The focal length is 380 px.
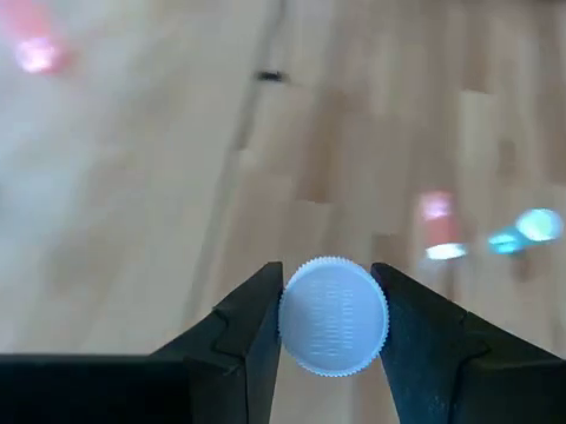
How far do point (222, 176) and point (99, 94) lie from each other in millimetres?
96

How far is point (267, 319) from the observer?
0.244 ft

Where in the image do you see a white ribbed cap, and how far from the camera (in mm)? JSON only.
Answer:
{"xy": [330, 317], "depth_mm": 88}

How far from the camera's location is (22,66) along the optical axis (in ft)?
0.809

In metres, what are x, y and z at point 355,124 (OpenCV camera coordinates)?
(0.079, -0.095, 0.411)

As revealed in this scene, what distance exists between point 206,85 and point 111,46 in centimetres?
7.1

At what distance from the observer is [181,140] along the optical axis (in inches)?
9.05

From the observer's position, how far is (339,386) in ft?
1.037

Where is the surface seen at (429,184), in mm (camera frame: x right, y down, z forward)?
(151, -29, 387)

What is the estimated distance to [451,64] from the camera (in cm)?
44.5

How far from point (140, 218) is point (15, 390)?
0.185 m

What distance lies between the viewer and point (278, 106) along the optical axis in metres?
0.417

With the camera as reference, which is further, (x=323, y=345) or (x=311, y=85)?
(x=311, y=85)

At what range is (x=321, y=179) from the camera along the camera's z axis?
0.386 metres

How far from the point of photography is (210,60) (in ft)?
0.826

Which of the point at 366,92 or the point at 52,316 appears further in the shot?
the point at 366,92

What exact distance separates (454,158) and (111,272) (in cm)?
34.8

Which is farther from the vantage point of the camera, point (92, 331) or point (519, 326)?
point (519, 326)
